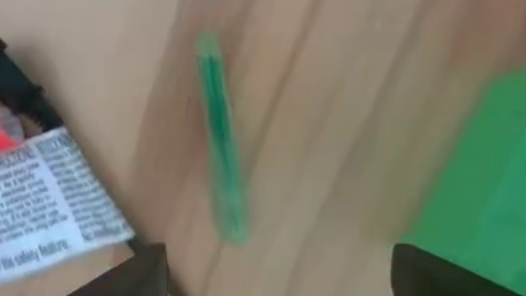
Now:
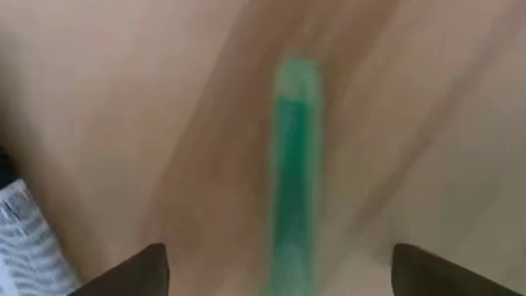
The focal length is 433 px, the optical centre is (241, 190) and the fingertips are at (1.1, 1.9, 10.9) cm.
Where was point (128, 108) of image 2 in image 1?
[121, 77]
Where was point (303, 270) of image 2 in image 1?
[233, 159]
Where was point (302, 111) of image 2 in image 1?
[212, 62]
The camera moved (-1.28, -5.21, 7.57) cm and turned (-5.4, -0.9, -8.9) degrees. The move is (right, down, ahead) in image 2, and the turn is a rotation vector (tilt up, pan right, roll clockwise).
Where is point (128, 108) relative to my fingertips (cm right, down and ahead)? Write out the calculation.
Same point in image 1: (121, 77)
Lens distortion: small
Corrected for the turn = (121, 77) rotated by (5.4, 0.9, 8.9) degrees = (147, 15)
Shift in y = 15 - 108 = -93 px
Pixels from centre = 15 - 190 = -175 px
Depth = (focal length * move down - pixels from centre * move ahead) / shift = (433 * (-5.21) - (-175) * 7.57) / (-93) = (-2255.93 - (-1324.75)) / (-93) = -931.18 / (-93) = 10.0 cm
Right of the camera = (x - centre x) * depth / focal length = (128 - 241) * 10.0 / 433 = -2.6 cm
Down from the camera = (y - centre y) * depth / focal length = (108 - 190) * 10.0 / 433 = -1.9 cm
From the fingertips = (right, down, depth) - fingertips = (-2.6, -1.9, 10.0) - (1.1, 1.9, 10.9) = (-3.7, -3.8, -0.9) cm
Would closing now pinch that exact spot? no
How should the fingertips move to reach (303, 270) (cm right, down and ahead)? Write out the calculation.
Same point in image 1: (233, 159)
Lens distortion: small
Corrected for the turn = (233, 159) rotated by (5.4, 0.9, 8.9) degrees = (248, 117)
Shift in y = 117 - 270 = -153 px
Pixels from centre = 117 - 190 = -73 px
Depth = (focal length * move down - pixels from centre * move ahead) / shift = (433 * (-5.21) - (-73) * 7.57) / (-153) = (-2255.93 - (-552.61)) / (-153) = -1703.32 / (-153) = 11.1 cm
Right of the camera = (x - centre x) * depth / focal length = (303 - 241) * 11.1 / 433 = 1.6 cm
Down from the camera = (y - centre y) * depth / focal length = (270 - 190) * 11.1 / 433 = 2.1 cm
From the fingertips = (right, down, depth) - fingertips = (1.6, 2.1, 11.1) - (1.1, 1.9, 10.9) = (0.5, 0.2, 0.2) cm
Would closing now pinch that exact spot? yes
